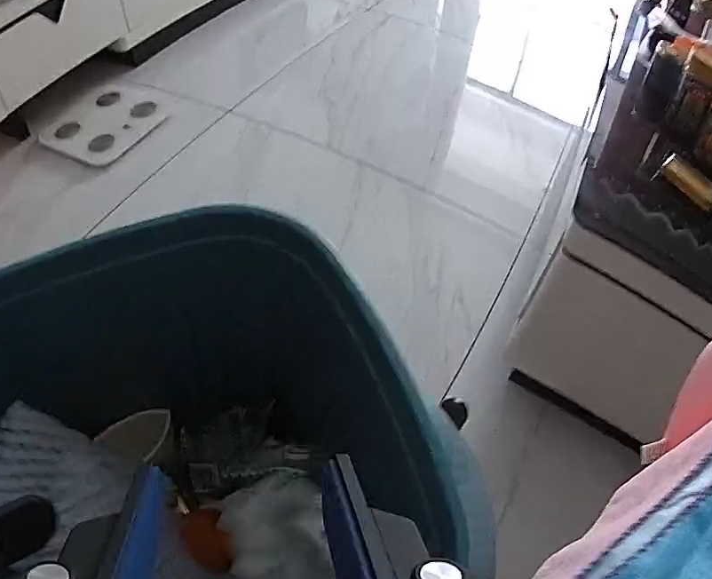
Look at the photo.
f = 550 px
How far away does the point at (517, 543) sit from the point where this was shot?
A) 0.78 m
B) 0.50 m
C) 1.21 m
Answer:
A
is the point at (605, 476) closer than 0.7 m to the camera
A) Yes
B) No
Answer:
B
What is the distance between the camera and the point at (549, 186)?
A) 1.35 m
B) 1.98 m
Answer:
A
Which object, the point at (369, 538) or the point at (115, 337), has more distance to the camera?
A) the point at (369, 538)
B) the point at (115, 337)
Answer:
B
